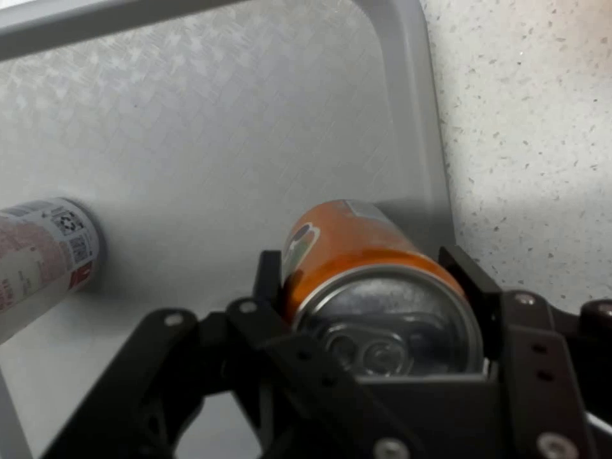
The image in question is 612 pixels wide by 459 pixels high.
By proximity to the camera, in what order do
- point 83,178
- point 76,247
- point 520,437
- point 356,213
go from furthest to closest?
point 83,178 > point 76,247 > point 356,213 > point 520,437

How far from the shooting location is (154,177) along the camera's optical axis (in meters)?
0.256

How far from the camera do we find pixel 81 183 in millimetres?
257

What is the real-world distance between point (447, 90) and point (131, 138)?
17.0 centimetres

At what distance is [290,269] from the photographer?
0.152m

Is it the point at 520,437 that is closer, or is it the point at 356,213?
the point at 520,437

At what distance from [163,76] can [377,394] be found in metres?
0.208

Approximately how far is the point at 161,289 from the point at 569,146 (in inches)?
9.29

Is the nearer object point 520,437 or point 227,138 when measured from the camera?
point 520,437

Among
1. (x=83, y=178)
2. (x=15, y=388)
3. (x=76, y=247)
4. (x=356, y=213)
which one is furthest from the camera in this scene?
(x=15, y=388)

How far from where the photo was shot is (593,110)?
24.9cm

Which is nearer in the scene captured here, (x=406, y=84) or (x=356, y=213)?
(x=356, y=213)

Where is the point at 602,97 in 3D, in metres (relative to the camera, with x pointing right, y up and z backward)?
(0.149, 0.067, -0.248)

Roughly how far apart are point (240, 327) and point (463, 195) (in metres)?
0.182

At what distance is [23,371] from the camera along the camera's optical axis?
28.5 centimetres

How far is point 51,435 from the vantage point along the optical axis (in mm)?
296

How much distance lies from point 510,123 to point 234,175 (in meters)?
0.147

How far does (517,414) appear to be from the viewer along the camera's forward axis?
8.1 cm

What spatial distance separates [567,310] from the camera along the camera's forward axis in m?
0.274

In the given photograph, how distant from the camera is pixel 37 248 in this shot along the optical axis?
206mm

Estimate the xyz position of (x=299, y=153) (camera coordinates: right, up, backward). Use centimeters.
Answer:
(-0.4, 4.1, -25.2)

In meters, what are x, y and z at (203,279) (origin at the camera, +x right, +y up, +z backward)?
(-0.060, -0.029, -0.269)
